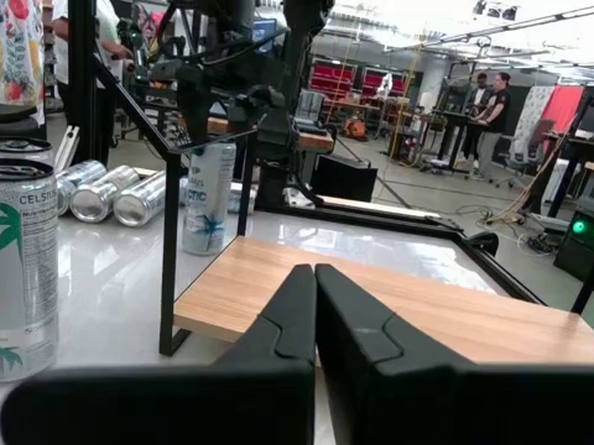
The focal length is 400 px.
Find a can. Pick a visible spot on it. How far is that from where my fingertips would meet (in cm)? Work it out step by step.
Where the fingertips would meet: pixel (314, 290), depth: about 10.9 cm
Can: pixel (8, 220), depth: about 25.2 cm
Forward = object depth - fingertip depth = 25.2 - 10.9 = 14.3 cm
Right of the fingertips: about -18.1 cm
Down from the fingertips: about -1.9 cm
Distance = sqrt(forward^2 + right^2 + down^2) = sqrt(14.3^2 + (-18.1)^2 + (-1.9)^2) = 23.1 cm
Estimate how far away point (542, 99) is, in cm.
406.2
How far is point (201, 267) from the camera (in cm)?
51.5
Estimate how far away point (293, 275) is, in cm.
9.8
